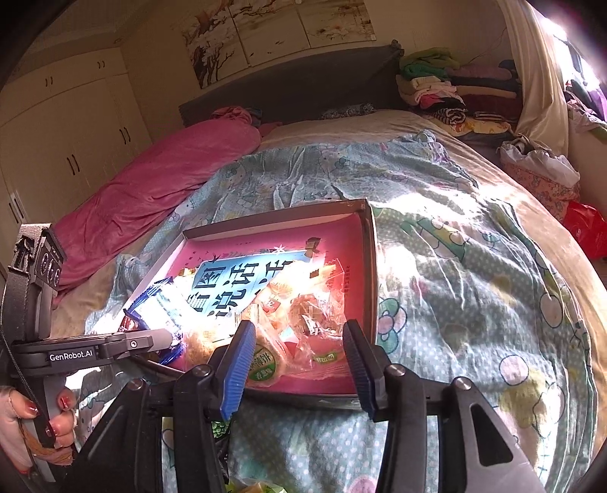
Measured from the camera, is the spot at <181, 177> farther than the spot at <262, 405>?
Yes.
In terms of distance from the camera, does the spot at <143, 150> exceed the spot at <293, 103>?
Yes.
Depth order question: does the spot at <133, 137> come after the spot at <274, 243> going away from the camera?
Yes.
How much is the distance from the spot at <143, 150> to the spot at <376, 351>? Round it. Answer in a sentence.
It comes to 314 centimetres.
